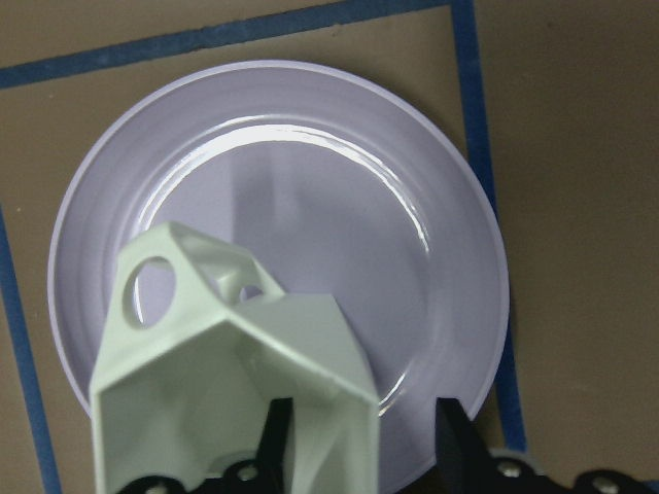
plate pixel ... [308, 154]
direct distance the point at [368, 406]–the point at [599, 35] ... 188 mm.
